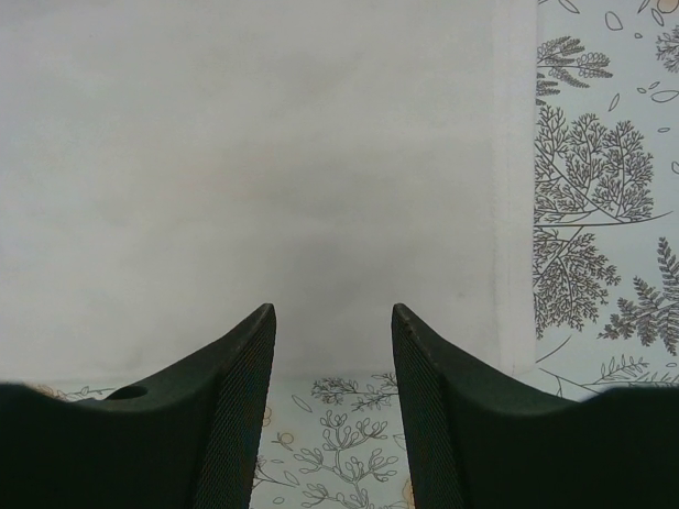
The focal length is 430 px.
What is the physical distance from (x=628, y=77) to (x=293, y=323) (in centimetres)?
18.3

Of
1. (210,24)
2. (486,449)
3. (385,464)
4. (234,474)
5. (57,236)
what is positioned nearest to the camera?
(486,449)

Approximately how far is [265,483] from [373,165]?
18.0 centimetres

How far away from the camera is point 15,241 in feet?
0.667

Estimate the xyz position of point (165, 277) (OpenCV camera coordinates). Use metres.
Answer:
(-0.084, 0.011, 0.207)

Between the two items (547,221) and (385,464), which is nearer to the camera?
(547,221)

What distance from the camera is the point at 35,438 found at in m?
0.037

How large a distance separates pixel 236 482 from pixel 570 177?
0.181m

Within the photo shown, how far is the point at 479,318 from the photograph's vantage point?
209 millimetres

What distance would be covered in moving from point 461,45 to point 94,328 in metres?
0.216

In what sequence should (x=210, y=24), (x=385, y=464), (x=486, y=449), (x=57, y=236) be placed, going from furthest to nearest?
(x=385, y=464)
(x=57, y=236)
(x=210, y=24)
(x=486, y=449)

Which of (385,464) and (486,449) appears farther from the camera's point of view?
(385,464)

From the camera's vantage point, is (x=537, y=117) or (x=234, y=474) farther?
(x=537, y=117)

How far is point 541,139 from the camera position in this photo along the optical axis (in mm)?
188

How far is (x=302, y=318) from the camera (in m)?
0.211

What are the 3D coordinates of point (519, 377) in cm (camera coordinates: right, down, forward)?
(9.1, 6.2, 21.6)

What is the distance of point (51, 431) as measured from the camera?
3.9 centimetres

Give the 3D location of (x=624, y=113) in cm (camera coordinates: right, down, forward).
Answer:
(12.2, -6.0, 18.5)

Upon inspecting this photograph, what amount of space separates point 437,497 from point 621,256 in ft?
0.560

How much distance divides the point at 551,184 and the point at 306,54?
4.77 inches

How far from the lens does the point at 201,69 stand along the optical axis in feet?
0.602

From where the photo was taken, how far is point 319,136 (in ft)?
0.622

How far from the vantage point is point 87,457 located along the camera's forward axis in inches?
1.74
